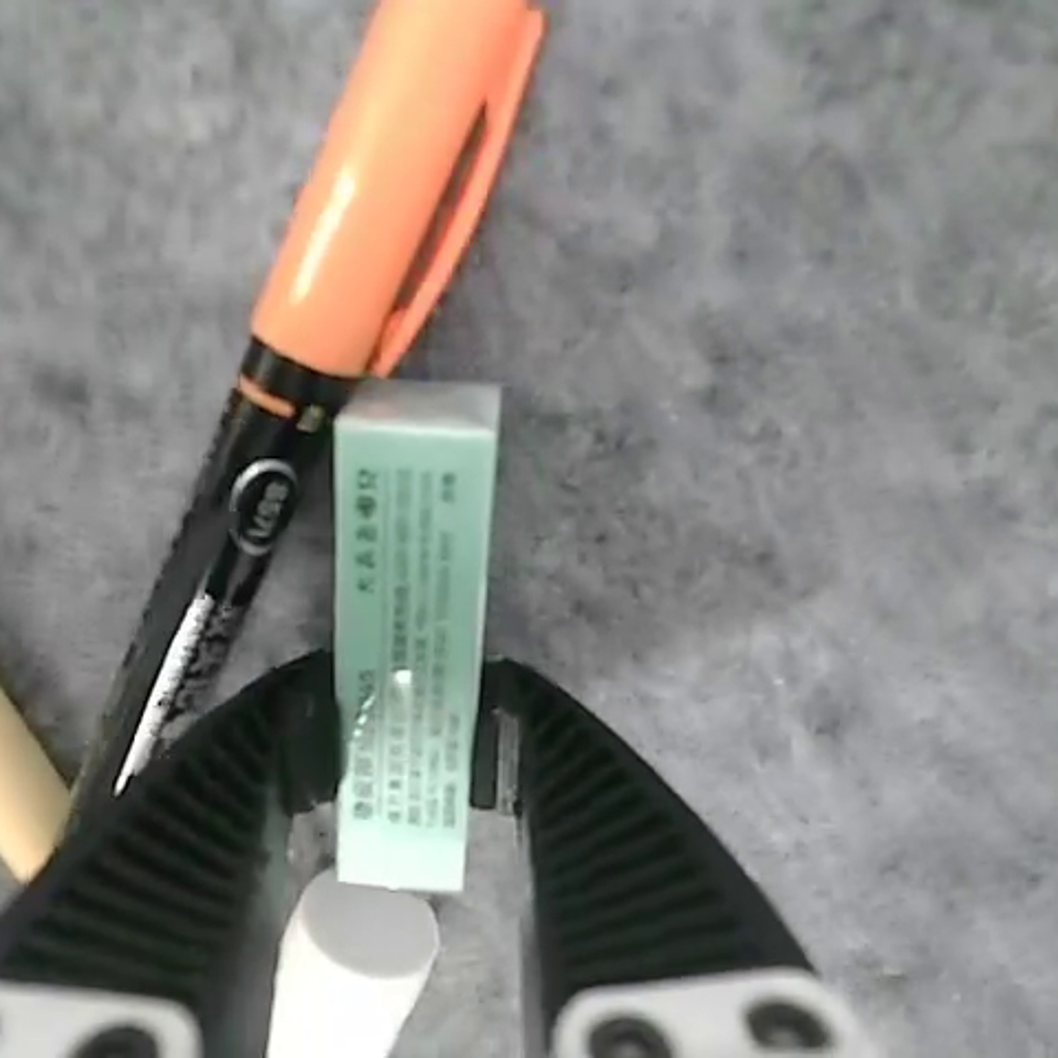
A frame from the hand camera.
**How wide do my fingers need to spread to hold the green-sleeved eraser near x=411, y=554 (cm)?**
1.7cm.

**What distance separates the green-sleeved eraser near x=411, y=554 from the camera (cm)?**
10.9cm.

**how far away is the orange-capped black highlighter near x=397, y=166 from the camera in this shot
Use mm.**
96mm.

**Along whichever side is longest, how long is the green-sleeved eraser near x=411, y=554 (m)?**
0.061m.

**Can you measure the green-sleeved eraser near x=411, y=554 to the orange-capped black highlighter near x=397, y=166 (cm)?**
4.0cm.

